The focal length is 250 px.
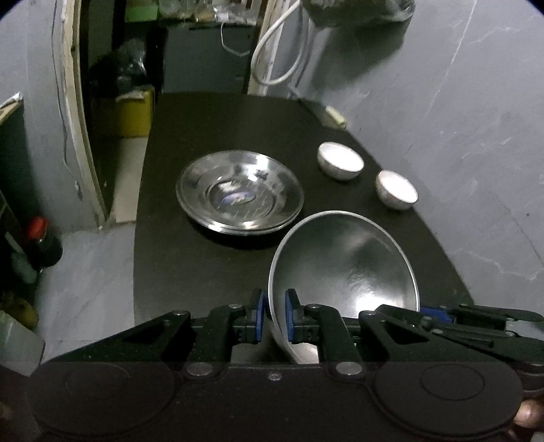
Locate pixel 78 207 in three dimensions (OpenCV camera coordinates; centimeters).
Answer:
(-96.0, -12.8, 96.1)

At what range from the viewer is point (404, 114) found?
44.3 cm

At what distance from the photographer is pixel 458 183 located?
0.357 meters

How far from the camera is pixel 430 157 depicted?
15.97 inches

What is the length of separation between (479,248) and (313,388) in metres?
0.435

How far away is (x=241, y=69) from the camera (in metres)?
1.108

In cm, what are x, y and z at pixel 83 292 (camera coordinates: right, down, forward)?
(-85.6, 26.4, 87.1)

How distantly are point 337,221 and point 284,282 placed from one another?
6.6 centimetres

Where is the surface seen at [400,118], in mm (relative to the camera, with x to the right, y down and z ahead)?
(267, -247, 457)

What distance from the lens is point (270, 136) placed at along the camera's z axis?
499mm

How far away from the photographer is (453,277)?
35.3 cm

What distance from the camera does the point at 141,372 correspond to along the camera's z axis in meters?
0.051

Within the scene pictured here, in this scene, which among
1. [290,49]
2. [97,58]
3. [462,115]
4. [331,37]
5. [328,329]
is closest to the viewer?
[328,329]

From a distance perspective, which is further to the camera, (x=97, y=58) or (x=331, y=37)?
(x=97, y=58)

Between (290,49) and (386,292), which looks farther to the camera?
(290,49)

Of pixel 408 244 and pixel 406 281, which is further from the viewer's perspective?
pixel 408 244

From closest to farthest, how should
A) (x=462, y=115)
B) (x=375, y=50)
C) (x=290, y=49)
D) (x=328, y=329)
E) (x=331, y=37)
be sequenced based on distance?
1. (x=328, y=329)
2. (x=462, y=115)
3. (x=375, y=50)
4. (x=331, y=37)
5. (x=290, y=49)

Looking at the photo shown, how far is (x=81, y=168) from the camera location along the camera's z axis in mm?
832

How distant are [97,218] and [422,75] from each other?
1414mm

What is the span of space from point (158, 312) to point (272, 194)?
219 millimetres

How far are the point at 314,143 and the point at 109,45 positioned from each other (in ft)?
6.385

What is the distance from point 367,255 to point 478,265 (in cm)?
29.8

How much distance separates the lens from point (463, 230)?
0.356 metres
